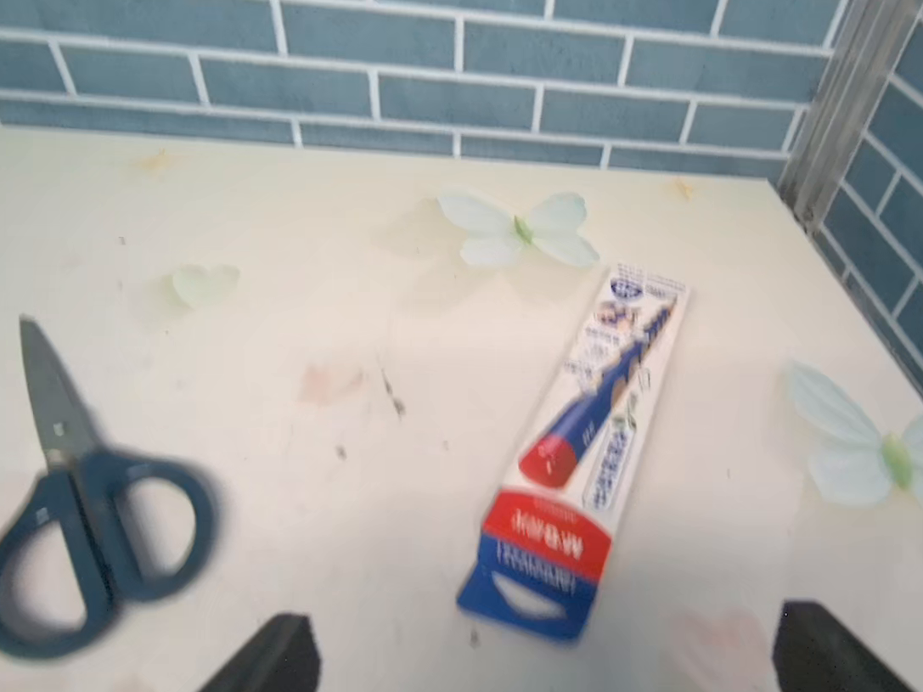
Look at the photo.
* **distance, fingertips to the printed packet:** 134 millimeters
